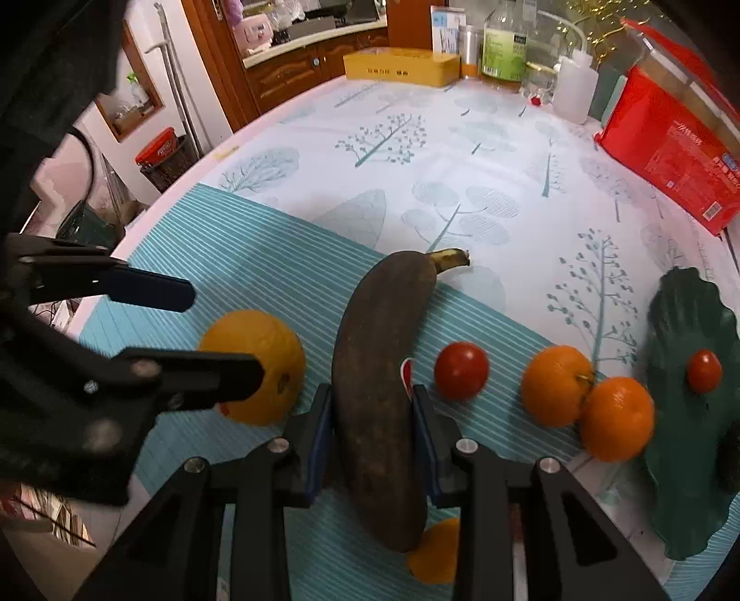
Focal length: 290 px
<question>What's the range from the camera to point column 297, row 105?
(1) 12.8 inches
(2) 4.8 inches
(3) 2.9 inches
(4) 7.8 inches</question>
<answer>1</answer>
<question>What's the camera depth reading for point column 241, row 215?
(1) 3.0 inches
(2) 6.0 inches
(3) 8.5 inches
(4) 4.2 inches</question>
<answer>3</answer>
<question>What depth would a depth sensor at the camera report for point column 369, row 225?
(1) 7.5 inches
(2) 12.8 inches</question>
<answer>1</answer>
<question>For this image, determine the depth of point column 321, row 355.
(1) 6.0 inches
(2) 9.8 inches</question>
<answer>1</answer>
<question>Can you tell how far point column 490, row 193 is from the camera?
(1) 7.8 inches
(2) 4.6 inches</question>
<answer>1</answer>
